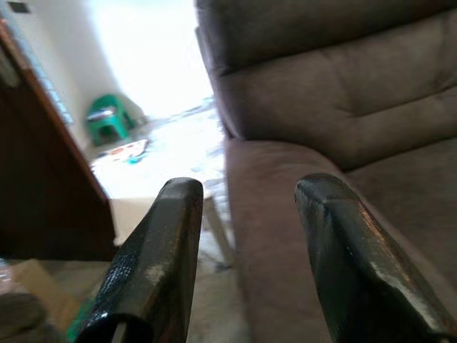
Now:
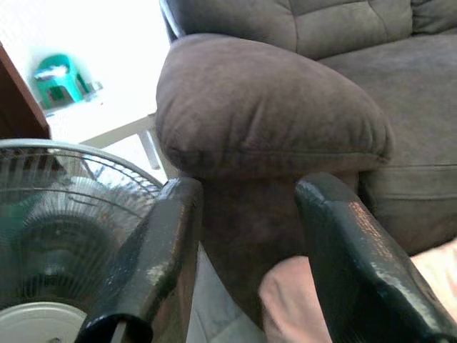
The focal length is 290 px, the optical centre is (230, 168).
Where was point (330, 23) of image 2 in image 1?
[395, 122]
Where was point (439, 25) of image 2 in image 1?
out of view
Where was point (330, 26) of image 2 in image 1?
[394, 126]
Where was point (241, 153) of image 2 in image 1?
out of view
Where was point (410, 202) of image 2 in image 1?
out of view
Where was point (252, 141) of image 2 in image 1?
out of view
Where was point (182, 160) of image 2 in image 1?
out of view
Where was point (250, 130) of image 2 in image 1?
out of view
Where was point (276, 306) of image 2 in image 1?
out of view
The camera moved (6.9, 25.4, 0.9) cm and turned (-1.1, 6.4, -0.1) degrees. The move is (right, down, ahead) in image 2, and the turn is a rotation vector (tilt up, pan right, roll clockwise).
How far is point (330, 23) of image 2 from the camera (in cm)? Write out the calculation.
In image 1: (395, 122)
Lens distortion: small
Without the rotation = (395, 122) rotated by (1.1, -6.4, 0.1) degrees = (355, 119)
Shift in y = 119 - 23 = 96 px
Pixels from centre = 119 - 168 = -49 px
Depth = (focal length × move down - pixels from centre × move ahead) / shift = (290 × 25.4 - (-49) × 0.9) / 96 = (7366 - (-44.1)) / 96 = 7410.1 / 96 = 77.2 cm
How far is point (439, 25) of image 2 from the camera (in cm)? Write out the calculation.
In image 1: out of view, so can't triangulate
Estimated depth ≈ 83.9 cm
